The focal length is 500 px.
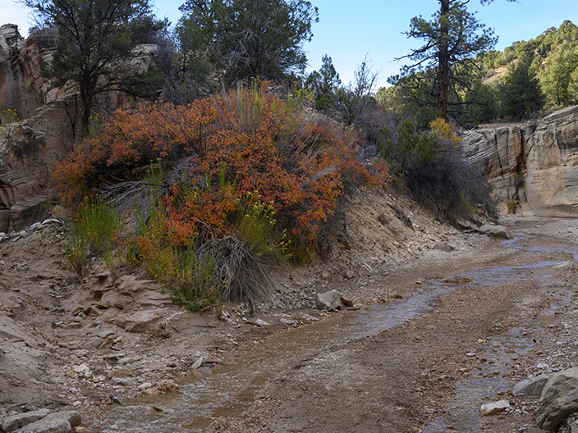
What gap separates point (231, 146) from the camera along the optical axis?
27.8 ft

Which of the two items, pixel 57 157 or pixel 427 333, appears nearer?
pixel 427 333

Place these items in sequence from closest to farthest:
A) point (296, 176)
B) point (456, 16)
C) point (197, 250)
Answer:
point (197, 250) < point (296, 176) < point (456, 16)

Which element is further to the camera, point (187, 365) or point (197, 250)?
point (197, 250)

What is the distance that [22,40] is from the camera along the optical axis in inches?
620

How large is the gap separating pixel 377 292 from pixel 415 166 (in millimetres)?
9016

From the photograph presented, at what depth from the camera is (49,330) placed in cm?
615

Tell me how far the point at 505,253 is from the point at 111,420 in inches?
434

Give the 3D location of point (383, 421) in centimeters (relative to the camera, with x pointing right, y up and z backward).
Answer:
(70, -156, -386)

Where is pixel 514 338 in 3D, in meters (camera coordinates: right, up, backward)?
(2.46, -1.34, -5.71)

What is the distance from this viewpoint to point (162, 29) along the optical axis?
14.0m

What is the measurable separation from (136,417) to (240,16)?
1154 cm

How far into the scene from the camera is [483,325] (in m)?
6.36

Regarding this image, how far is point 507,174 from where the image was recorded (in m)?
28.7

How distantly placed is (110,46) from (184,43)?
3.10 meters

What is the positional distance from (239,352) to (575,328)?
366 centimetres

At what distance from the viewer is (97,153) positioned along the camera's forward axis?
9.69 meters

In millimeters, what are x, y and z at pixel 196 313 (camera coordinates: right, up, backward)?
(-1232, -1289, -6513)

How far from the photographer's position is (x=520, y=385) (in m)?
4.12

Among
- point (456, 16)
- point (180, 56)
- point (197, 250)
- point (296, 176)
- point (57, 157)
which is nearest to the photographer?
point (197, 250)

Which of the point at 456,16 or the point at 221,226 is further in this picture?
the point at 456,16

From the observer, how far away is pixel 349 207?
12012 millimetres

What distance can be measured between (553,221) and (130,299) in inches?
877
